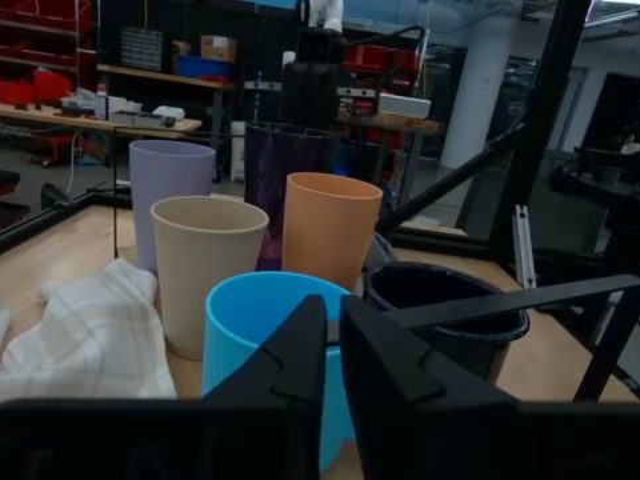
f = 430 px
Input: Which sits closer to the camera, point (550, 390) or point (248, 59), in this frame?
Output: point (550, 390)
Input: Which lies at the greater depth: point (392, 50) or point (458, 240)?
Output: point (392, 50)
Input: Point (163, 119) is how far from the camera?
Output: 8.0 feet
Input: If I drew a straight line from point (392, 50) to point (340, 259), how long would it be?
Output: 14.6 feet
